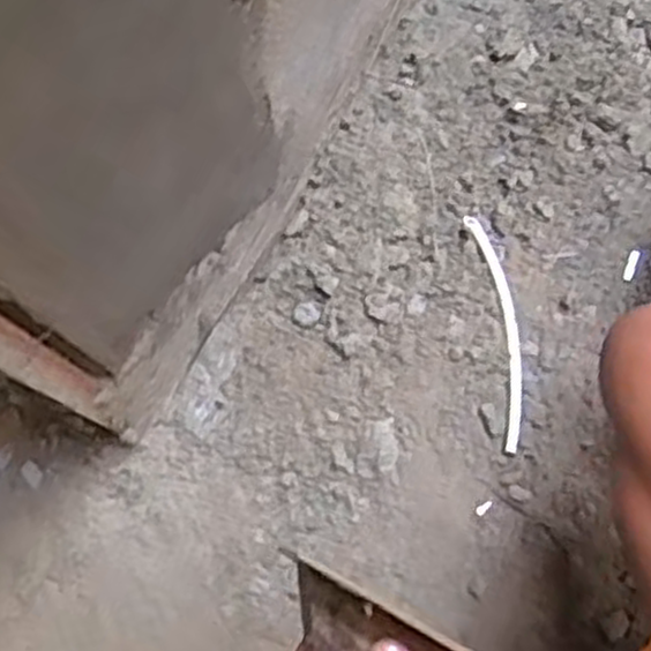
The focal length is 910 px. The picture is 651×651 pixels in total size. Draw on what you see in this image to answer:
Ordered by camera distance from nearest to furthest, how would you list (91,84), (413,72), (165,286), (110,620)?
(91,84) < (165,286) < (110,620) < (413,72)

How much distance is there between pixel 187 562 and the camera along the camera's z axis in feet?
2.419

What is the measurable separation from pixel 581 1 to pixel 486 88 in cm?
14.8

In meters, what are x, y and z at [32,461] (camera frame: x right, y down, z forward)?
(-0.224, 0.103, 0.726)

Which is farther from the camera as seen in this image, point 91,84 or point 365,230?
point 365,230

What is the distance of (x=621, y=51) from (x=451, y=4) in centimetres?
17.8

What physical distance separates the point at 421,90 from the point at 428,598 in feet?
1.427

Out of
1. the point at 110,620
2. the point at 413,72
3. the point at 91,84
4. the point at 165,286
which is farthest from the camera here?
the point at 413,72

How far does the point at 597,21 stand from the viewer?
0.857 meters

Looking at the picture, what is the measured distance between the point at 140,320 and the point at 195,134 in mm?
137

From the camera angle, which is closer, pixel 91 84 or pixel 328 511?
pixel 91 84

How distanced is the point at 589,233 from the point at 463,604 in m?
0.349

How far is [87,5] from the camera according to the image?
368mm

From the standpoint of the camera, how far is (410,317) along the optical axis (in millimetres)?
782

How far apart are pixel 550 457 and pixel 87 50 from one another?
0.558 metres

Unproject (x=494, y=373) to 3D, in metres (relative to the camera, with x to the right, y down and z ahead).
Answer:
(0.149, 0.041, 0.796)

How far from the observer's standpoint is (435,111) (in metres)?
0.802

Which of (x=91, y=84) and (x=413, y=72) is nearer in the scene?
(x=91, y=84)

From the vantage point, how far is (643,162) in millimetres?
848

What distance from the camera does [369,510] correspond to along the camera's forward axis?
76.4 cm

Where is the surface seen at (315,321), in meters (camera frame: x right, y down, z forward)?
(-0.008, -0.004, 0.779)

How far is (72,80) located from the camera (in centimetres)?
38.7

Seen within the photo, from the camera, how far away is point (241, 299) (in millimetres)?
785
